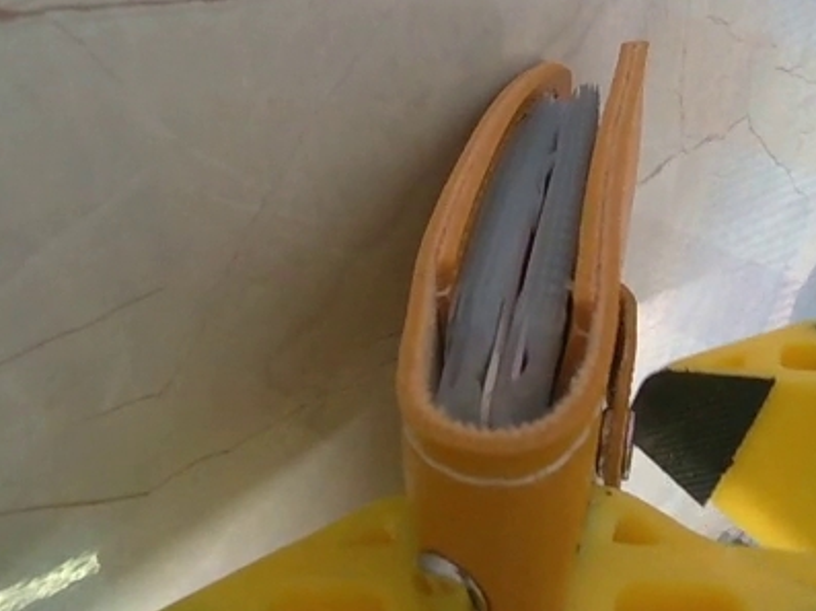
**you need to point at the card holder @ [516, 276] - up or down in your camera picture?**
Up, as the camera sees it.

